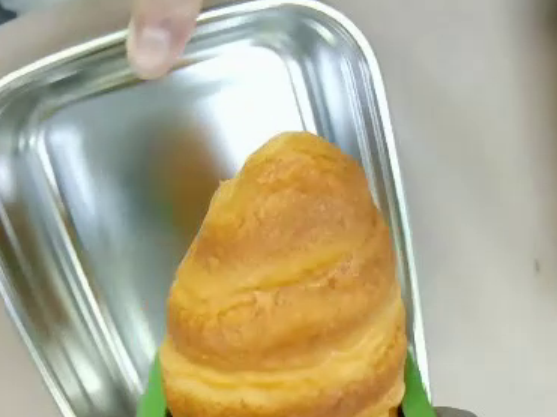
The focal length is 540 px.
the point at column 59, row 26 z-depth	0.185 m
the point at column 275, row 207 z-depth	0.101 m
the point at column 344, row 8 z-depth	0.201 m
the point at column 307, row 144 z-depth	0.108 m
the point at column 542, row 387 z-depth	0.286 m
